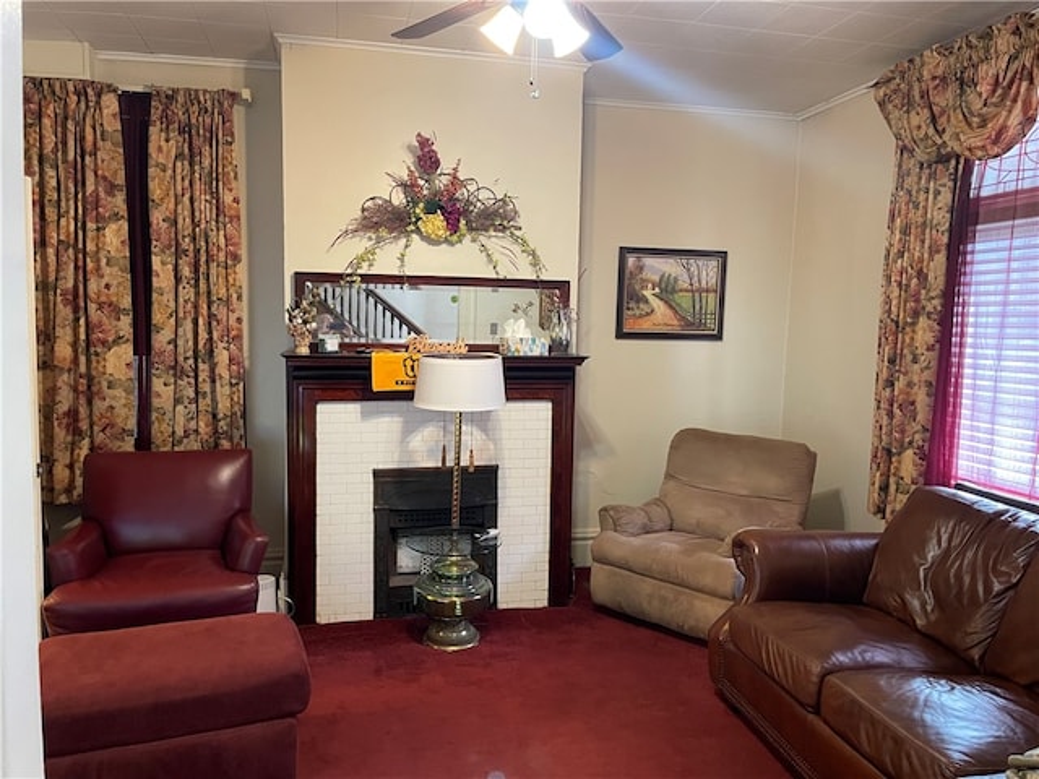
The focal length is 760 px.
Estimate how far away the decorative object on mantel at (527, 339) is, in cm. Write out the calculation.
Opposite edges: (499, 341), (549, 341)
Real span ≈ 24.4 cm
Apparent span = 549 − 499 = 50 px
Depth = focal length × real span ÷ apparent span = 760 × 24.4 ÷ 50 = 370.9 cm
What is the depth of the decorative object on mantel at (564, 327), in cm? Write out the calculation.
Opposite edges: (563, 306), (561, 354)
Real span ≈ 24.6 cm
Apparent span = √((563 − 561)² + (354 − 306)²) = 48 px
Depth = focal length × real span ÷ apparent span = 760 × 24.6 ÷ 48 = 389.5 cm
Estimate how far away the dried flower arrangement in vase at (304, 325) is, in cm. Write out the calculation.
Opposite edges: (306, 295), (306, 354)
Real span ≈ 27.1 cm
Apparent span = 354 − 295 = 59 px
Depth = focal length × real span ÷ apparent span = 760 × 27.1 ÷ 59 = 349.1 cm
